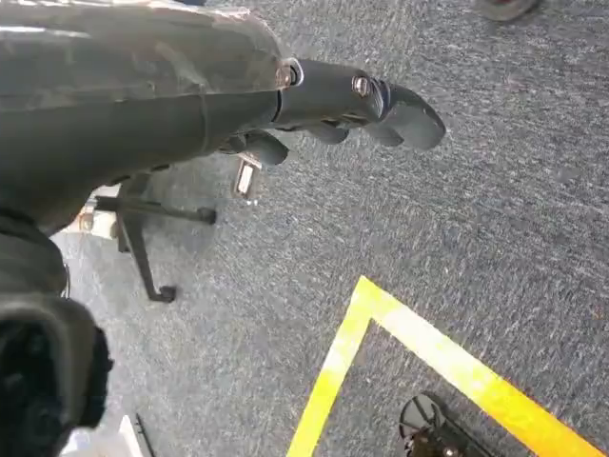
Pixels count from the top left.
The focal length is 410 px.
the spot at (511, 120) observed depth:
549 mm
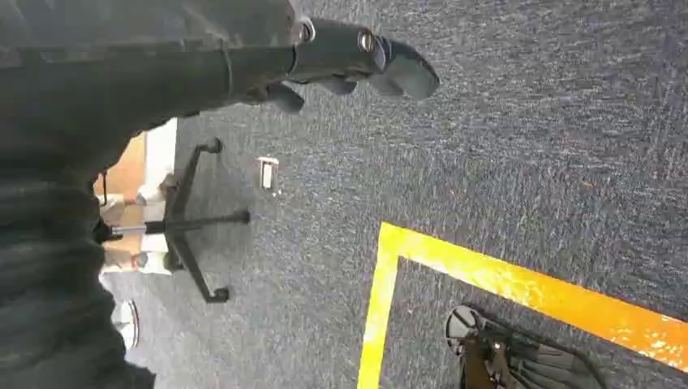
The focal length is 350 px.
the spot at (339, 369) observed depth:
795 mm
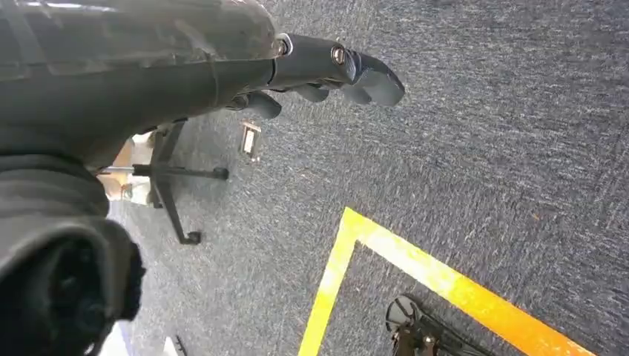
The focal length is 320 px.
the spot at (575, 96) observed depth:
443 mm
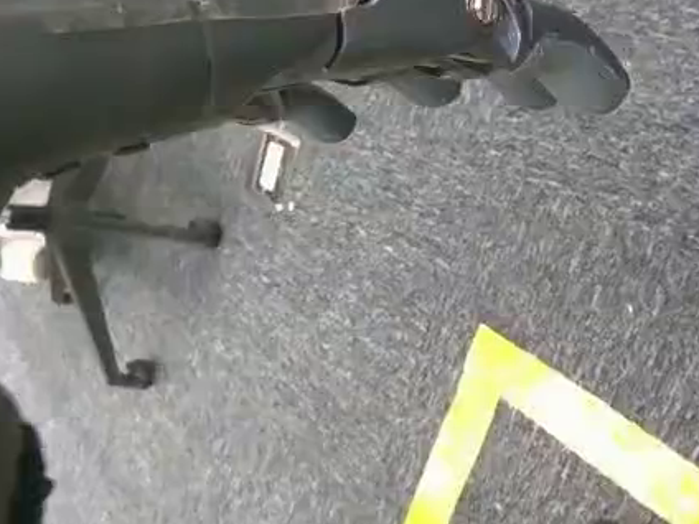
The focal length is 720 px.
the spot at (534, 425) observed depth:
657 mm
